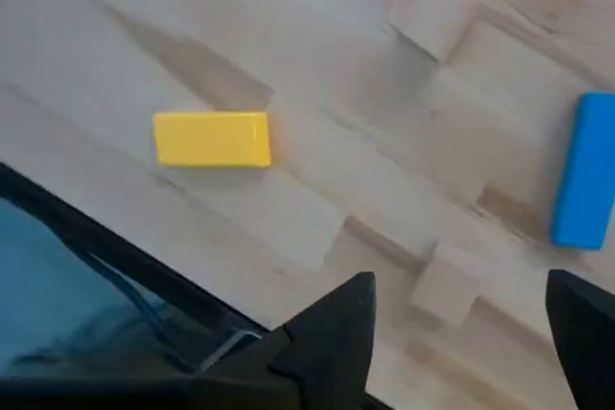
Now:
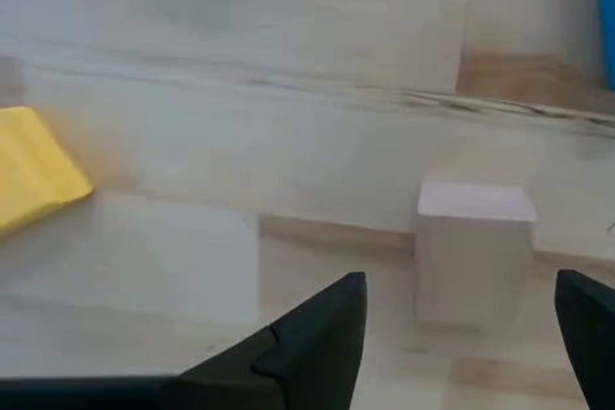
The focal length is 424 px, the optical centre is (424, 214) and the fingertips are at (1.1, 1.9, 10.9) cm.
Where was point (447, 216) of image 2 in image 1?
[445, 260]
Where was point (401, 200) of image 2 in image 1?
[425, 242]
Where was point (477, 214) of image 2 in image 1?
[459, 265]
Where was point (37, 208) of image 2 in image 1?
[241, 163]
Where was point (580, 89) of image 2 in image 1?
[535, 228]
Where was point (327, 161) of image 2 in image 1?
[398, 206]
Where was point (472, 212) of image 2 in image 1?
[457, 263]
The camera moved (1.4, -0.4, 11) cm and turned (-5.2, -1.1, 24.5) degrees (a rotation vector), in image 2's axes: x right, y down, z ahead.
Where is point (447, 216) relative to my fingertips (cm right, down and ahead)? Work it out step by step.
Same point in image 1: (445, 260)
Lens distortion: small
Corrected for the turn = (445, 260) rotated by (5.2, 1.1, -24.5) degrees = (462, 208)
Shift in x = 462 - 447 = 15 px
Pixels from centre = 462 - 424 = 38 px
Depth = (focal length * move right - pixels from centre * move ahead) / shift = (424 * 1.4 - 38 * 11) / 15 = (593.6 - 418) / 15 = 175.6 / 15 = 11.7 cm
Right of the camera = (x - centre x) * depth / focal length = (447 - 424) * 11.7 / 424 = 0.6 cm
Down from the camera = (y - centre y) * depth / focal length = (216 - 214) * 11.7 / 424 = 0.1 cm
Offset = (right, down, depth) - fingertips = (0.6, 0.1, 11.7) - (1.1, 1.9, 10.9) = (-0.5, -1.8, 0.8) cm
Between the fingers? maybe
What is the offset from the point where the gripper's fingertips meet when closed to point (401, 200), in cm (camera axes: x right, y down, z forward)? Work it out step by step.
Same point in image 1: (425, 242)
Lens distortion: small
Corrected for the turn = (425, 242) rotated by (5.2, 1.1, -24.5) degrees = (436, 200)
Shift in x = 436 - 401 = 35 px
Pixels from centre = 436 - 424 = 12 px
Depth = (focal length * move right - pixels from centre * move ahead) / shift = (424 * 1.4 - 12 * 11) / 35 = (593.6 - 132) / 35 = 461.6 / 35 = 13.2 cm
Right of the camera = (x - centre x) * depth / focal length = (401 - 424) * 13.2 / 424 = -0.7 cm
Down from the camera = (y - centre y) * depth / focal length = (200 - 214) * 13.2 / 424 = -0.4 cm
Offset = (right, down, depth) - fingertips = (-0.7, -0.4, 13.2) - (1.1, 1.9, 10.9) = (-1.8, -2.3, 2.3) cm
Between the fingers? no
